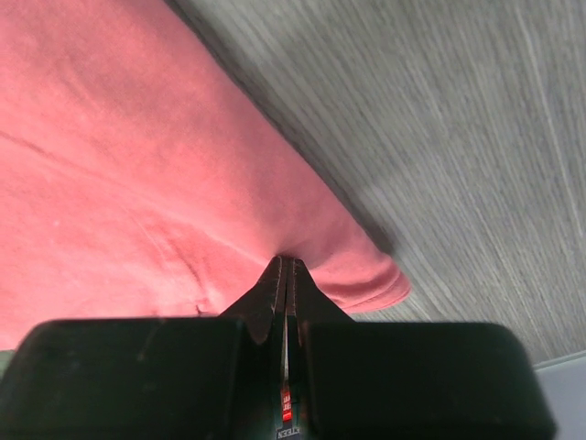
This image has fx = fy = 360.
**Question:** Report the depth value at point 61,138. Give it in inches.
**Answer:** Estimated at 5.1 inches.

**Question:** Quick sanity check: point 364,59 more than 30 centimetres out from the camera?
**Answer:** no

